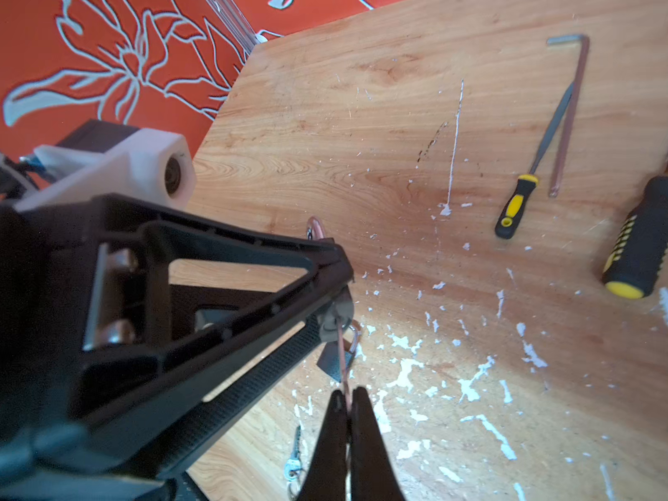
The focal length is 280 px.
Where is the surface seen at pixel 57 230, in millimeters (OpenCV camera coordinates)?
(-74, -5, 80)

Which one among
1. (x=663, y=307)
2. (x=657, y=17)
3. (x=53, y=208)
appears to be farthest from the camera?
(x=657, y=17)

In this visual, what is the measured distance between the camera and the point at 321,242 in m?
0.107

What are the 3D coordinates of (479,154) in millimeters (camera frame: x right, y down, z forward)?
(158, -98, 293)

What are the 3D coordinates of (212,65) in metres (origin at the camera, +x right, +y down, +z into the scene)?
(-0.286, -0.413, 0.675)

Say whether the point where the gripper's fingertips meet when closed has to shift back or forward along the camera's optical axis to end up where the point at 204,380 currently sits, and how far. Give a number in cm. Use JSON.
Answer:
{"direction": "back", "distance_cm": 2.3}

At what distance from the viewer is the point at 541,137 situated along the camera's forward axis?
0.265 metres

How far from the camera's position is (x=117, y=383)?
6.4 centimetres

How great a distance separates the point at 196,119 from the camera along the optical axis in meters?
0.670

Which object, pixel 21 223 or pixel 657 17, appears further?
pixel 657 17

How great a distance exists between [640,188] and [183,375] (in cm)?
32.5

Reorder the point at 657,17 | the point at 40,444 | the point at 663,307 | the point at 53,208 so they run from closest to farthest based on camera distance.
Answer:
the point at 40,444, the point at 53,208, the point at 663,307, the point at 657,17

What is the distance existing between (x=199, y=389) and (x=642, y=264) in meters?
0.262

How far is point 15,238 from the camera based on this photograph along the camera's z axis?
67mm

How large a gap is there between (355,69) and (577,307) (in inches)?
17.19

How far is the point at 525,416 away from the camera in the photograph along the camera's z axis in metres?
0.202

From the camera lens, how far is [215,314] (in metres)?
0.130

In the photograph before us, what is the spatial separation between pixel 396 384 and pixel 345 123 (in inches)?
13.38

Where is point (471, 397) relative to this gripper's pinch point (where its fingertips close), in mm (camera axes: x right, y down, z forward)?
(107, 63, 127)

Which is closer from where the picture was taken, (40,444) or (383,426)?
(40,444)

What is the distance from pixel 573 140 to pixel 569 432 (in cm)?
23.2

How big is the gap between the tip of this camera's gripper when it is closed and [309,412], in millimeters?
220

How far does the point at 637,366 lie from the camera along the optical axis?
0.593ft

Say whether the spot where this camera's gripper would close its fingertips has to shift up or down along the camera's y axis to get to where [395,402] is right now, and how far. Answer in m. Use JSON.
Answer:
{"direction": "down", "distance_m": 0.079}

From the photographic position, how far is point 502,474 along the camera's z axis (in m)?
0.198

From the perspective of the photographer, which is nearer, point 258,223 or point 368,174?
point 368,174

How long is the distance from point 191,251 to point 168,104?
67.7 cm
